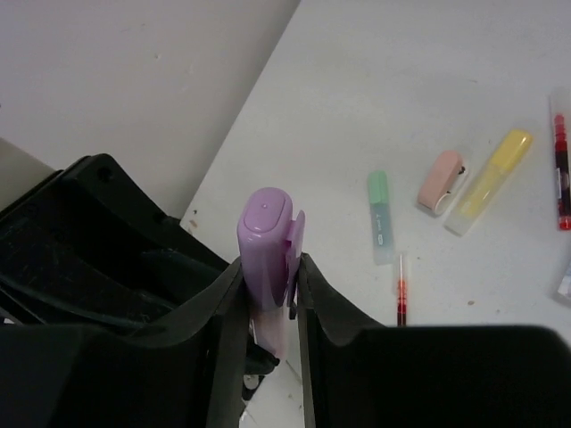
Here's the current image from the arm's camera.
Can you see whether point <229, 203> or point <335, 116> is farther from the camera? Point <229, 203>
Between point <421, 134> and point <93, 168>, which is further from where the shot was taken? Point <421, 134>
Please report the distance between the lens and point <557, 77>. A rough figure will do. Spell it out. Thirty-five centimetres
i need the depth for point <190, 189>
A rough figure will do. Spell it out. Seventy-five centimetres
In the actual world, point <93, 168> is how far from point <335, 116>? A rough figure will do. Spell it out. Forty-two centimetres
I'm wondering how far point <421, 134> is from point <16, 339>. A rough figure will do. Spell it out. Forty-five centimetres
